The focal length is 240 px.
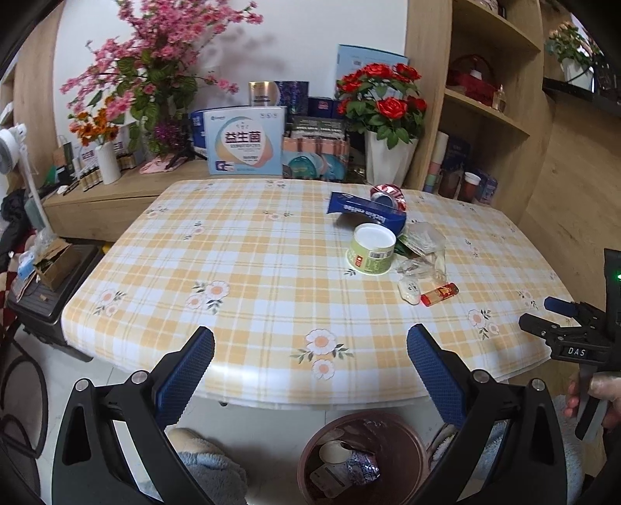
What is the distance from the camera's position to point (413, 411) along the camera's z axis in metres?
0.61

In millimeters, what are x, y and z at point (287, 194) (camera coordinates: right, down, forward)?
(-54, -165, 598)

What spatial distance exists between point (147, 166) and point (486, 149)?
1.52m

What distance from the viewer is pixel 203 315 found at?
0.997 ft

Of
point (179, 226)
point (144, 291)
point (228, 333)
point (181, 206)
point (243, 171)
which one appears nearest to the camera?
point (228, 333)

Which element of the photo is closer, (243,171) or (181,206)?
(181,206)

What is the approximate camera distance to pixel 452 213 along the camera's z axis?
609 mm

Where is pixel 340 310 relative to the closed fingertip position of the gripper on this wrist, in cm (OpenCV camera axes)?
(4.5, 3.9, 19.9)

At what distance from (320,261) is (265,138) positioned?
505mm

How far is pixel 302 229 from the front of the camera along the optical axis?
18.81 inches

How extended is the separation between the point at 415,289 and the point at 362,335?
0.12 meters

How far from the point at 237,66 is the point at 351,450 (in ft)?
4.67

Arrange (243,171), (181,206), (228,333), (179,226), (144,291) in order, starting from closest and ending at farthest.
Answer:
1. (228,333)
2. (144,291)
3. (179,226)
4. (181,206)
5. (243,171)

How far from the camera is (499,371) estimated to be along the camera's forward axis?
24.6cm

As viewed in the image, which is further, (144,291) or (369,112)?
(369,112)

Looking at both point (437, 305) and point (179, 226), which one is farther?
point (179, 226)

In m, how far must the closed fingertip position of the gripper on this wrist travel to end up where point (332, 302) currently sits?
0.21

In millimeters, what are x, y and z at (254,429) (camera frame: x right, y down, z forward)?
(-161, 506, 560)

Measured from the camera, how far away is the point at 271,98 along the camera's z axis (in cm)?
69.5

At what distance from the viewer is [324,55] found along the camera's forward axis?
0.70 metres

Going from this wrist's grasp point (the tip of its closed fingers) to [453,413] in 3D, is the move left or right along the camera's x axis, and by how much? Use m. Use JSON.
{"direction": "right", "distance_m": 0.050}

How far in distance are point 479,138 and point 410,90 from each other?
488mm

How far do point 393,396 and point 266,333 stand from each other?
0.18m

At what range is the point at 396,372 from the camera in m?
0.26

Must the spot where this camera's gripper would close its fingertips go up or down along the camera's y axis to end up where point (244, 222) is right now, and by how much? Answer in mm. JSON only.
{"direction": "up", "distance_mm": 110}

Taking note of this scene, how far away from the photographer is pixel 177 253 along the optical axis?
39.8cm

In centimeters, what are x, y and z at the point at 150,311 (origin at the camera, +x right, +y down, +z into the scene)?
(-23.6, 8.0, 29.5)
